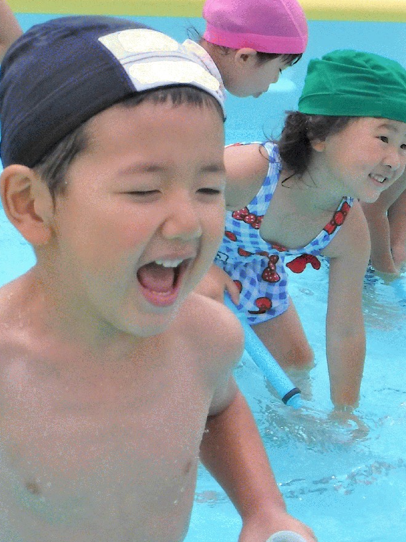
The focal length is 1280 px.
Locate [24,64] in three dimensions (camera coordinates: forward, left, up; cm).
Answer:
(160, 22, 26)

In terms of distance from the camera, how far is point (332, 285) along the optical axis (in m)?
3.49

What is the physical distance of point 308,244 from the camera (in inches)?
136

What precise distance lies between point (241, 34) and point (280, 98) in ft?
6.86

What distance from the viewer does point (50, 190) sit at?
1.59 m

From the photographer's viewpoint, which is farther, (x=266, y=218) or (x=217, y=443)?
(x=266, y=218)

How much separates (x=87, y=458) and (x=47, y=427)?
7cm

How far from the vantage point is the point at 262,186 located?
11.2 ft

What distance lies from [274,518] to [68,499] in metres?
0.29

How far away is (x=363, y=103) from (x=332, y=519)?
1.04 metres

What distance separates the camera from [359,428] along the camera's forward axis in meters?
3.60

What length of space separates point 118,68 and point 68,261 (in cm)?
25

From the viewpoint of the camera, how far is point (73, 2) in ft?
16.5

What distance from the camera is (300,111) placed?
131 inches

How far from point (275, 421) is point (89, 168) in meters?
2.10

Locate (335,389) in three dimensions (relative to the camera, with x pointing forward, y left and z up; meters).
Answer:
(3.58, -0.37, -0.33)

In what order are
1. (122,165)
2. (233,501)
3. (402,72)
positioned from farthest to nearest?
(402,72)
(233,501)
(122,165)

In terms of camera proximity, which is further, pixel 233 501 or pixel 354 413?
pixel 354 413

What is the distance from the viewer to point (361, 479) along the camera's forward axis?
3388mm

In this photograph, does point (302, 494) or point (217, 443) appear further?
point (302, 494)

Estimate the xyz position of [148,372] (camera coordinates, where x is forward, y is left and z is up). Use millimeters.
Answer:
(1753, 74, -139)

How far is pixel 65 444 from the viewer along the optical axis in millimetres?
1722

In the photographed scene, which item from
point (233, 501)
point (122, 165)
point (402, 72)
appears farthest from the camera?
point (402, 72)
